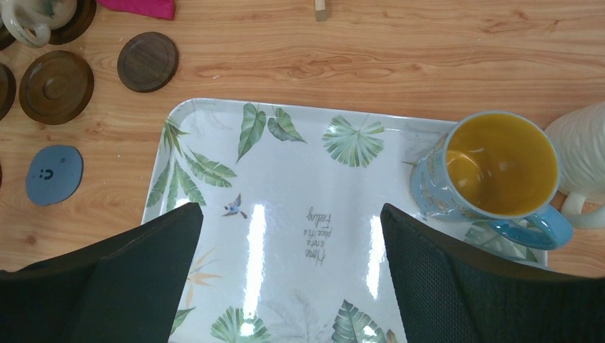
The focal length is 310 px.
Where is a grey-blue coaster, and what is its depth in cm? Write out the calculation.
Pixel: (53, 179)
Edge pixels: (54, 146), (54, 203)
Size in the image = 203 - 146 = 57 px
True size ~ 8.0 cm
Depth = focal length * true size / size in the image = 310 * 8.0 / 57 = 43.5 cm
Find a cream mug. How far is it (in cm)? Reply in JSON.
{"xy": [41, 16], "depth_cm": 40.0}
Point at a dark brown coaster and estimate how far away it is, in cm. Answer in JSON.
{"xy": [148, 60], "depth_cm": 42.5}
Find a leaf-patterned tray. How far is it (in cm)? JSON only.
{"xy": [290, 171], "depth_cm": 36.9}
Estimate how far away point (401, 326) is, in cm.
32.4
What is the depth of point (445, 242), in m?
0.094
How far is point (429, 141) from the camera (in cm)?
35.5
